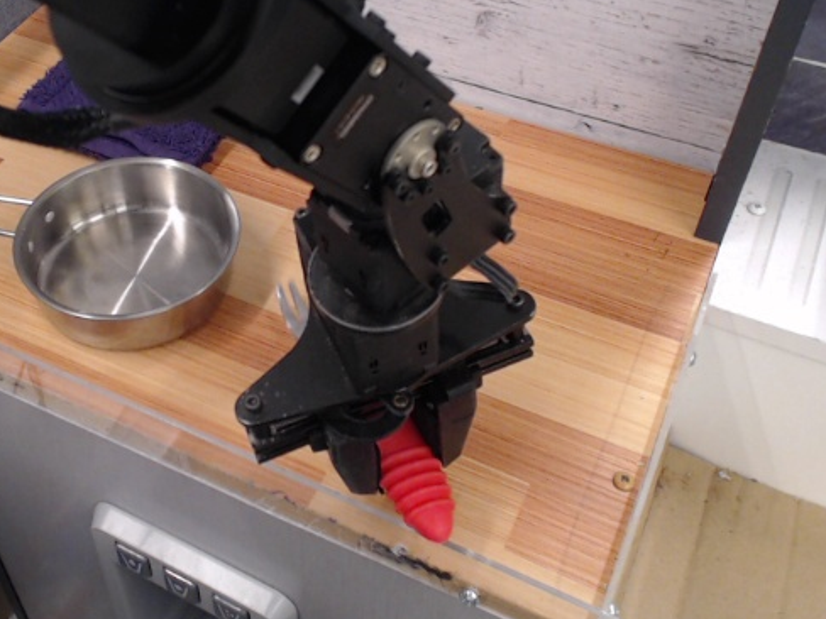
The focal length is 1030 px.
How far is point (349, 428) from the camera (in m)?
0.328
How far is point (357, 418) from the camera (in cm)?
33.4
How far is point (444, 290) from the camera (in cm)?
28.5
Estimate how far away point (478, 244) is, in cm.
27.4
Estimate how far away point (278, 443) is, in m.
0.333
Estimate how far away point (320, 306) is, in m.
0.289
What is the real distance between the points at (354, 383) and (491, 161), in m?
0.088
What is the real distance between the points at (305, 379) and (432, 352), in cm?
4.1
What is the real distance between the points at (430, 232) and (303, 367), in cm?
9.2
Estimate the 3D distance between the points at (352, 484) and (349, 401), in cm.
5.2
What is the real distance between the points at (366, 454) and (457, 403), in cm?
3.4
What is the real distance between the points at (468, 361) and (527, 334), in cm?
2.4
